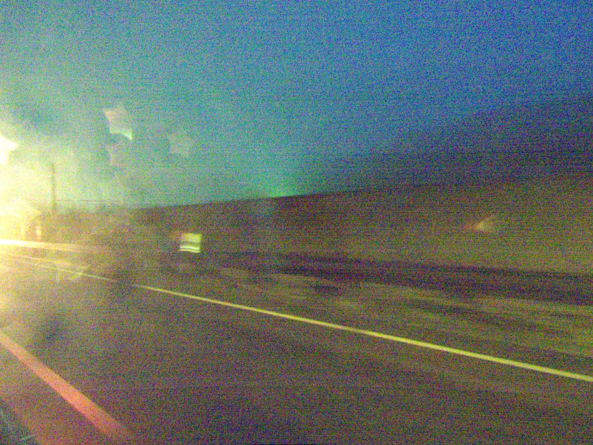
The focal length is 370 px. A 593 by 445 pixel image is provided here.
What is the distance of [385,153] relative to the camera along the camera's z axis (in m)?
7.17

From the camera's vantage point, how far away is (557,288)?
480cm

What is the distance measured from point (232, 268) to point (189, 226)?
140 inches

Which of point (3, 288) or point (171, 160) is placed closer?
point (171, 160)

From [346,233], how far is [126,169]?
5.30 metres

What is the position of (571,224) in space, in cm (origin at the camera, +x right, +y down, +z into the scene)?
(403, 3, 549)

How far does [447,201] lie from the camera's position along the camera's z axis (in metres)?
6.59

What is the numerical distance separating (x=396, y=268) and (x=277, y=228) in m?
3.37

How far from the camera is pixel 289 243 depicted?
9.01 m

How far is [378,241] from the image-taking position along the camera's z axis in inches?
294

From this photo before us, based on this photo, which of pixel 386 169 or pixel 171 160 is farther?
pixel 386 169

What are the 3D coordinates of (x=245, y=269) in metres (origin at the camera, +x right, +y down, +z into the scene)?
(-1.16, 1.04, 8.43)

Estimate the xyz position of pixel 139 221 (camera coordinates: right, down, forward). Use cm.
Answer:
(-600, -5, 1402)

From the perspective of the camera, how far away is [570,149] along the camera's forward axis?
5480 millimetres

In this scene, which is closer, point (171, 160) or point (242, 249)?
point (171, 160)

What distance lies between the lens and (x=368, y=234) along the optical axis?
7608 millimetres

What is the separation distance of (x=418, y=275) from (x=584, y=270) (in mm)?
2265

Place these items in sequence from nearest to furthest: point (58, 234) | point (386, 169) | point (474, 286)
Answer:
point (474, 286)
point (386, 169)
point (58, 234)

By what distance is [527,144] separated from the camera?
5.76 m

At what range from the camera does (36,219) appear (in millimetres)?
23060

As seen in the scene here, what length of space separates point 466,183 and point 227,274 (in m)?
6.53

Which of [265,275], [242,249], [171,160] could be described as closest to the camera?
[171,160]

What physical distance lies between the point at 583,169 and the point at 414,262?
2904 millimetres
